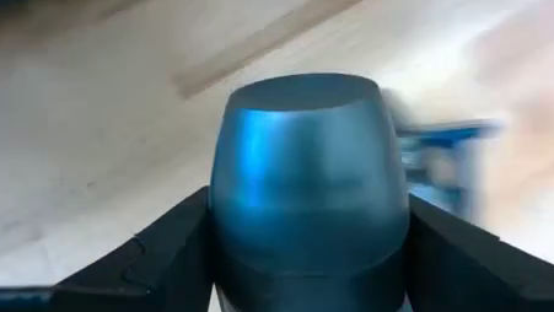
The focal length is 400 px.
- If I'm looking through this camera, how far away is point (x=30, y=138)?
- Approximately 16 cm
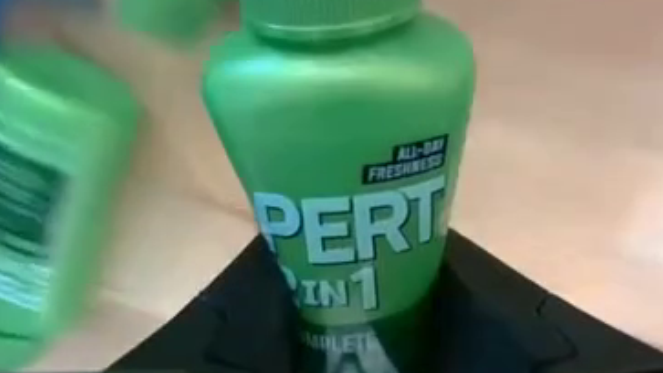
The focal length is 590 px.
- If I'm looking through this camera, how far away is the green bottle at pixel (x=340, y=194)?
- Approximately 7 cm
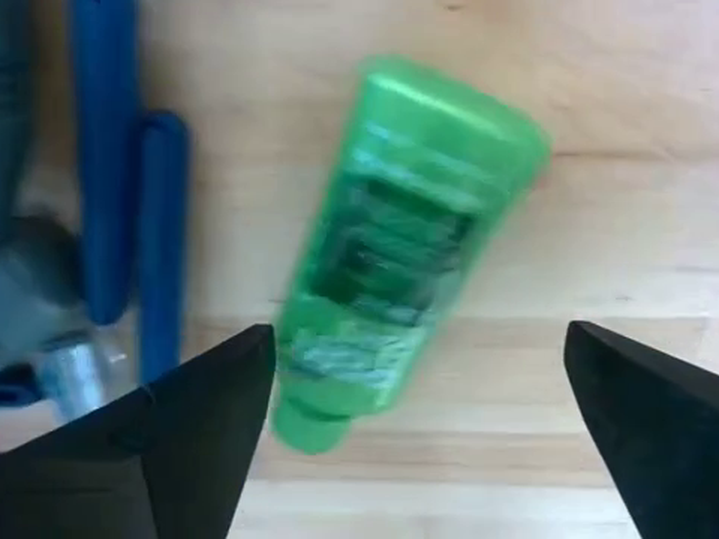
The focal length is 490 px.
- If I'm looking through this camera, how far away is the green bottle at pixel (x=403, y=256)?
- Approximately 10 cm
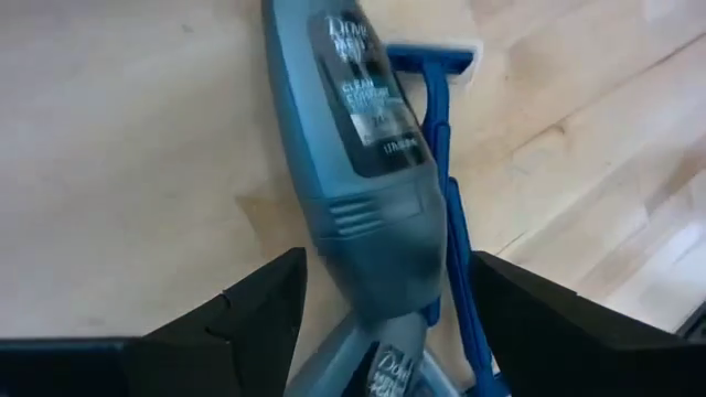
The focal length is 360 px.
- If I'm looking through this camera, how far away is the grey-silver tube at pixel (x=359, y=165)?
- Approximately 10 cm
